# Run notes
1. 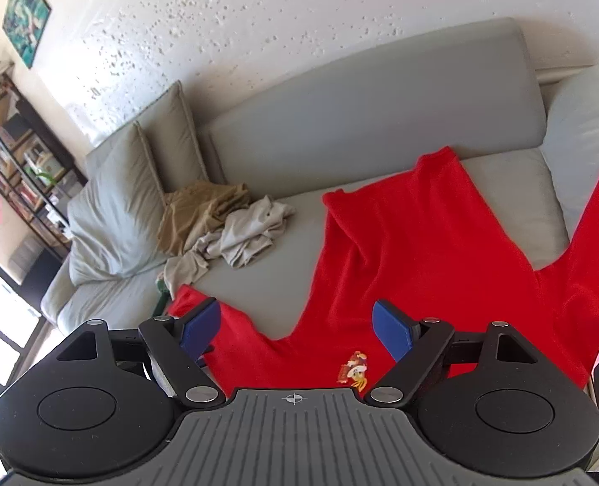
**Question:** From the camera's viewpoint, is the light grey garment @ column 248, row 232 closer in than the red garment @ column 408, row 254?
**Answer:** no

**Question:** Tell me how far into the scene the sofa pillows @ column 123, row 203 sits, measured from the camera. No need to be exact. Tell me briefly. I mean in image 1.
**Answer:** About 887 millimeters from the camera.

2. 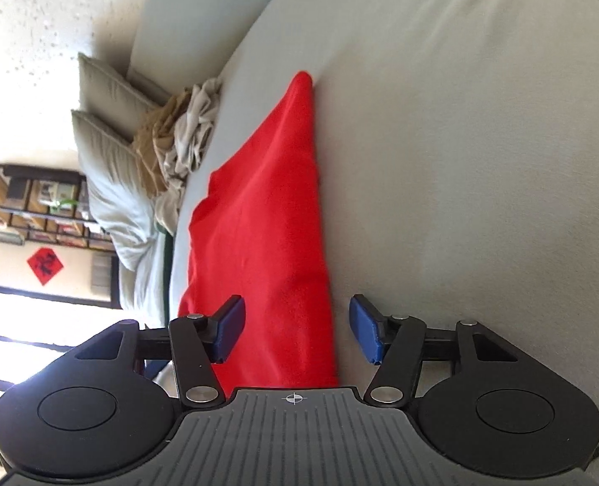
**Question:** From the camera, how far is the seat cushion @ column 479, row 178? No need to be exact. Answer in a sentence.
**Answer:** The camera is 127 millimeters from the seat cushion @ column 479, row 178.

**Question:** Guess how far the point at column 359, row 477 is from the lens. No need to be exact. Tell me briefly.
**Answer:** The depth is 37 millimeters.

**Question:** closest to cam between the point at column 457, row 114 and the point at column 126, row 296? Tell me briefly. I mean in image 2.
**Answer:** That's the point at column 457, row 114.

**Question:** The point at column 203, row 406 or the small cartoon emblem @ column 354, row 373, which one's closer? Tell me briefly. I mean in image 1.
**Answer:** The point at column 203, row 406 is closer.

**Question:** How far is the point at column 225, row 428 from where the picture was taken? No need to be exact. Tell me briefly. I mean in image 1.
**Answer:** About 49 millimeters from the camera.

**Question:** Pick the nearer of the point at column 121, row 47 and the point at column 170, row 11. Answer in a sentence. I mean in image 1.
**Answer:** The point at column 170, row 11 is closer to the camera.

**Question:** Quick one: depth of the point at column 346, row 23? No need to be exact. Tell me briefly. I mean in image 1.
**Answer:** The point at column 346, row 23 sits about 590 millimeters away.

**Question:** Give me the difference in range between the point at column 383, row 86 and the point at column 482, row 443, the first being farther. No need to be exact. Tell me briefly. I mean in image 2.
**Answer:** The point at column 383, row 86 is 145 millimeters farther back.

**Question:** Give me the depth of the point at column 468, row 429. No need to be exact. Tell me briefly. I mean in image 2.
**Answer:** The point at column 468, row 429 sits about 45 millimeters away.

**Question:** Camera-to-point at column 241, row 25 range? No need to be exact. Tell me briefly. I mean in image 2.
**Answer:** I'd say 496 millimeters.

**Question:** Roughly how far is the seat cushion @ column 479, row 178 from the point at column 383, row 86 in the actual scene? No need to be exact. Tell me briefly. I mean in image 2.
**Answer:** I'd say 98 millimeters.

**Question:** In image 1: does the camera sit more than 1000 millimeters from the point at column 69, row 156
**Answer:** yes

